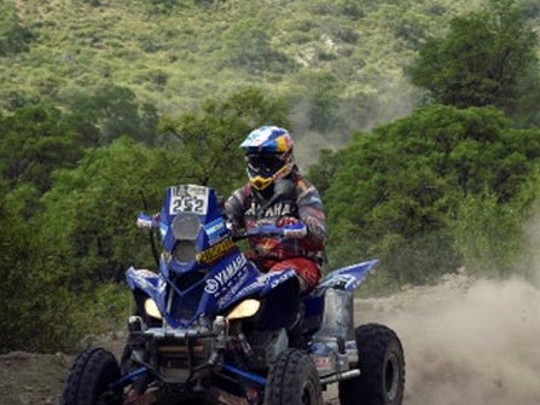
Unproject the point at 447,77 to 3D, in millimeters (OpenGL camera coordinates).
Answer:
(8059, 5654, -59541)

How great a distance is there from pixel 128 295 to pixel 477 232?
8812mm

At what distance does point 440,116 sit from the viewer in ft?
162

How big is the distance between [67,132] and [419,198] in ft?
58.4

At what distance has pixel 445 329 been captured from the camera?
1509 cm

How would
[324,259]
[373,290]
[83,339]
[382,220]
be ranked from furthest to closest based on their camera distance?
[382,220] → [373,290] → [83,339] → [324,259]

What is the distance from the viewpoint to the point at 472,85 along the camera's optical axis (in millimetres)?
60125

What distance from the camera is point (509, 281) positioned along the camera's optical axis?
57.9 feet

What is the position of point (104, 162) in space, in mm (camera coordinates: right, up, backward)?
(-5360, 1294, -43166)

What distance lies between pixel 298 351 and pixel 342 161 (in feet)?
145

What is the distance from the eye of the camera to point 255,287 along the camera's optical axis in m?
10.3

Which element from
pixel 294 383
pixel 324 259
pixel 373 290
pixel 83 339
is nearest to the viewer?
pixel 294 383

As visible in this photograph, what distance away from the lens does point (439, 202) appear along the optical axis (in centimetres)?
4142

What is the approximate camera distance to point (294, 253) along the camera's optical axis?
1130 cm

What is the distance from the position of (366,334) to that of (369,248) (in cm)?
2916

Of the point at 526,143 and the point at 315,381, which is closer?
the point at 315,381

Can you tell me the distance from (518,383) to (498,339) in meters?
1.55

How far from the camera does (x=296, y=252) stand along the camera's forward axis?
37.1ft

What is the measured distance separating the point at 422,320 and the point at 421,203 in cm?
2955

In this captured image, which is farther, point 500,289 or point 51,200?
point 51,200

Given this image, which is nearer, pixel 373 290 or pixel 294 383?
pixel 294 383

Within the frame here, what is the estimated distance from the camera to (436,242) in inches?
1412

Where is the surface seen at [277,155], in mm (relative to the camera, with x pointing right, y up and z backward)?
(62, 399, -11180)
